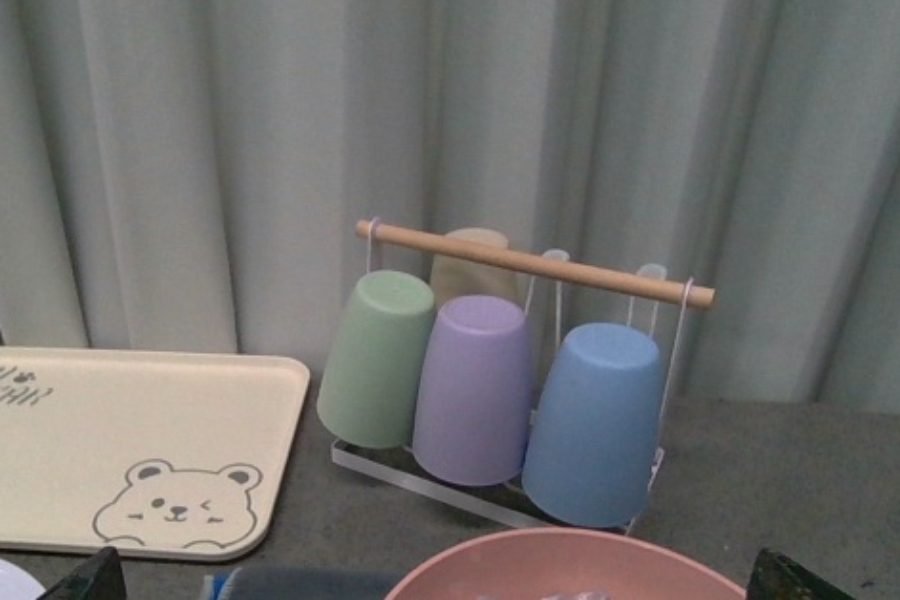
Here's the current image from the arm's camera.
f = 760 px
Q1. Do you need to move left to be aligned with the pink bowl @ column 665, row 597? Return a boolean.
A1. False

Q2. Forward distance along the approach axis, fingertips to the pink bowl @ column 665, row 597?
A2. 7.9 inches more.

